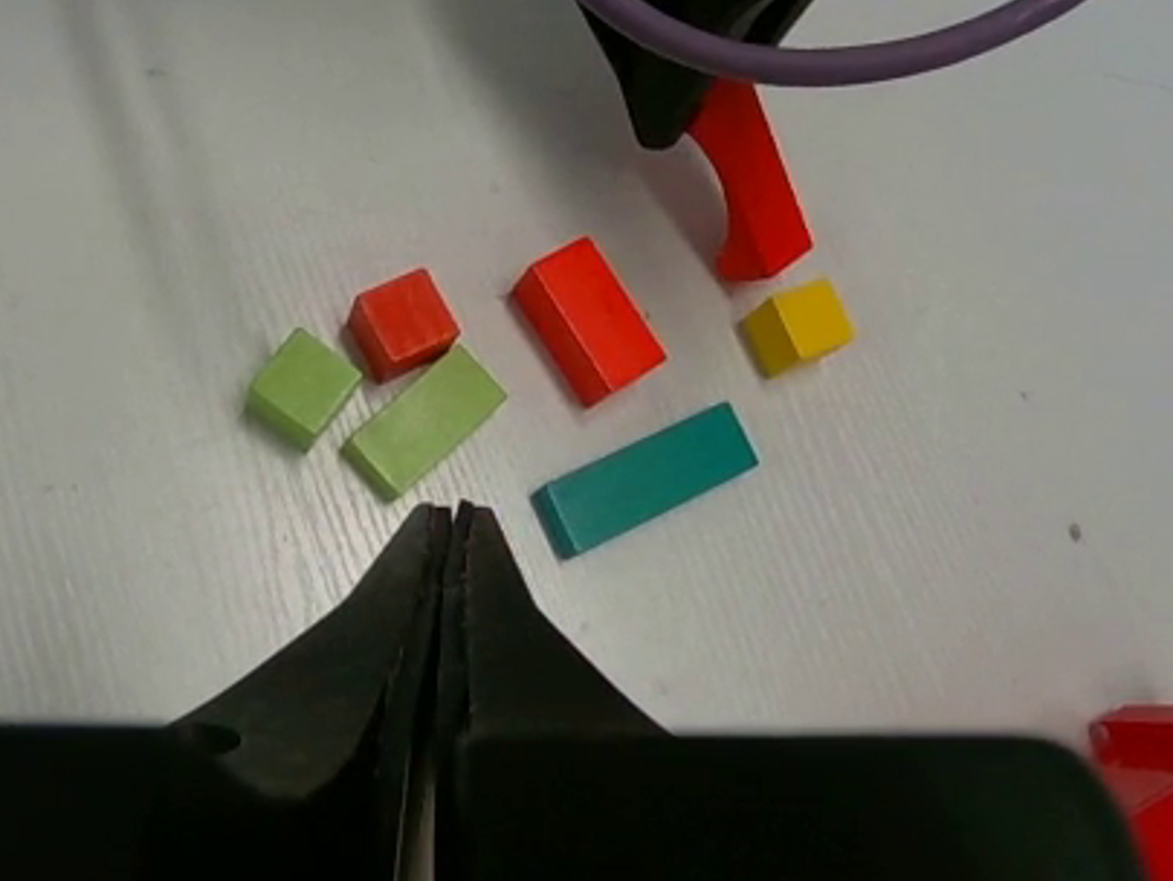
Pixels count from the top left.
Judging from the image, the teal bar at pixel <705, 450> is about 79 mm long.
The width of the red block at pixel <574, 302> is 32 mm.
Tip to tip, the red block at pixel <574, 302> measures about 49 mm.
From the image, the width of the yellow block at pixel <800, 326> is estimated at 34 mm.
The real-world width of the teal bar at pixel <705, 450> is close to 25 mm.
